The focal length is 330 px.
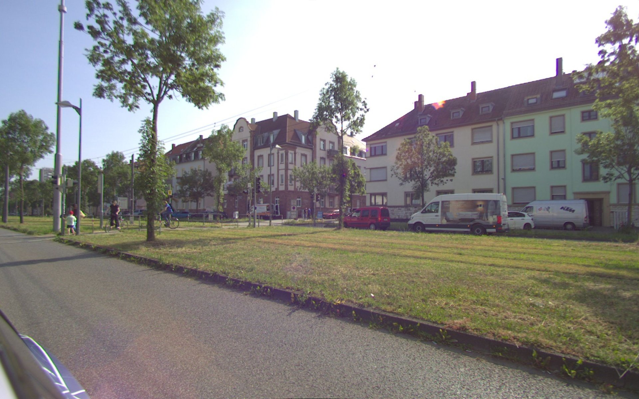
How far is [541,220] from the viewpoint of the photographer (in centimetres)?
2798

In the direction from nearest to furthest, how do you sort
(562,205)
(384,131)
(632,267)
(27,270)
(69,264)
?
1. (632,267)
2. (27,270)
3. (69,264)
4. (562,205)
5. (384,131)

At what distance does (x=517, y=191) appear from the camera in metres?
32.0

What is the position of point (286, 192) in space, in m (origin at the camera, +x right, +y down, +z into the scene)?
(-4.55, -0.87, 52.85)

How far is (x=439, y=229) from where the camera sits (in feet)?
68.6

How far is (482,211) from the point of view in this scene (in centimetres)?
1938

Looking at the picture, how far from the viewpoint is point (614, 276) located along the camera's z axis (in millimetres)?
6138

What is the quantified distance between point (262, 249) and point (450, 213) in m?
14.1

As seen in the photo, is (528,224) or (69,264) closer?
(69,264)

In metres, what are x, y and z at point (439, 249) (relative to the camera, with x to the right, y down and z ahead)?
(4.04, 1.60, 10.75)

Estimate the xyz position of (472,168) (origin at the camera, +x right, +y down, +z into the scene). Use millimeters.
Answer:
(16444, -2998, 34574)

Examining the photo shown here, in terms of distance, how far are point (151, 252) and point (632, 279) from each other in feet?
36.5

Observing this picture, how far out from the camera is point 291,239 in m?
14.6

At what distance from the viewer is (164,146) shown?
37.8 ft

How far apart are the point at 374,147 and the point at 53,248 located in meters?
35.8

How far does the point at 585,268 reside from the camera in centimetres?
702

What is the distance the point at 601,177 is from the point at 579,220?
4.75 m

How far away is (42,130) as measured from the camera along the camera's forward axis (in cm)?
2948

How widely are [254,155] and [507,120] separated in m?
39.4

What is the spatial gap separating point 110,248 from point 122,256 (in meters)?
1.71

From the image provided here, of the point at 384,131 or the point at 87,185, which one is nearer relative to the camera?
the point at 384,131

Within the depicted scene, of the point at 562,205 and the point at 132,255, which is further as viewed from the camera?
the point at 562,205

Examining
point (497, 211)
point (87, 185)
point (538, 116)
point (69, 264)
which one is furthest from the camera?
point (87, 185)
